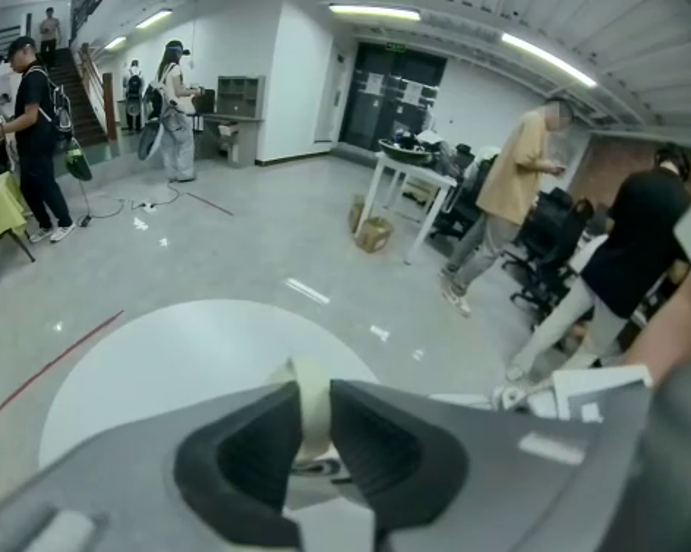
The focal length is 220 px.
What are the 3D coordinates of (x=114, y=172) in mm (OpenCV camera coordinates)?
(-2886, -1363, 1738)

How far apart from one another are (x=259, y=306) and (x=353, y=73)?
5.976 m

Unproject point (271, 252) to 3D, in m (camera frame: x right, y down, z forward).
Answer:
(-0.542, -0.175, 1.555)

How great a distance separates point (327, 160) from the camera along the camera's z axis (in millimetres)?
4215

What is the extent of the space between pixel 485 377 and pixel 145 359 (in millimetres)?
1660

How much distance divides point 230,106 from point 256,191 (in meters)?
1.837

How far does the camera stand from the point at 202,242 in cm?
142.0

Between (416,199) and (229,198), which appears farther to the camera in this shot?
(416,199)

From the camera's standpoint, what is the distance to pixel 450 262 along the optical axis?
1.995 m

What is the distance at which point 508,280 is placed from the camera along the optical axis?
2.377 metres

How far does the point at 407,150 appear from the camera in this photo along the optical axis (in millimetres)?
1445

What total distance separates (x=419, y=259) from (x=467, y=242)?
0.462 meters

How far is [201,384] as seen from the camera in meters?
0.244

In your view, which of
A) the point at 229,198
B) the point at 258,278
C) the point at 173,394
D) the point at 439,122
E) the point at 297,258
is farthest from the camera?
the point at 439,122

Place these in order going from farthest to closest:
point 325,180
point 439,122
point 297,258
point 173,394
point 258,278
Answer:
point 439,122, point 325,180, point 297,258, point 258,278, point 173,394

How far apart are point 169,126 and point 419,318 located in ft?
9.913

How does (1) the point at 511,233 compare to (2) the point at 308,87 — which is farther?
(2) the point at 308,87

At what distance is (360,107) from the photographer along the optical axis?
4.403 metres

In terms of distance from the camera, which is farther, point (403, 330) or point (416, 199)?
point (416, 199)

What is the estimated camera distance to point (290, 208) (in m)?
2.156

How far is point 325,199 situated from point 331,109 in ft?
10.020

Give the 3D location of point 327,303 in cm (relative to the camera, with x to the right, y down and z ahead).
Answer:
(-11.0, 17.2, 134.9)

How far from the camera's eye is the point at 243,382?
0.879ft
